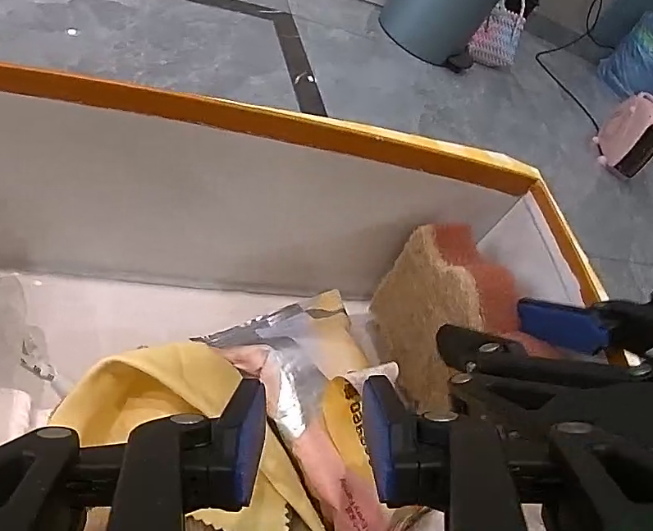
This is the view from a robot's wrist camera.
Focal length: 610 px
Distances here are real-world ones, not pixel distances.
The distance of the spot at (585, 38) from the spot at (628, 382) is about 249 centimetres.
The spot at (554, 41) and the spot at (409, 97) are 117 centimetres apart.
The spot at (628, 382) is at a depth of 17 centimetres.
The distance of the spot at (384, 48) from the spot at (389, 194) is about 135 centimetres.
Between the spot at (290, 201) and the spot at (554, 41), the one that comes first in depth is the spot at (290, 201).
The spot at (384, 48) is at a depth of 151 centimetres.
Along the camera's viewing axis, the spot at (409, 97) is 141 centimetres out.
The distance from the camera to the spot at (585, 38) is 224 centimetres.
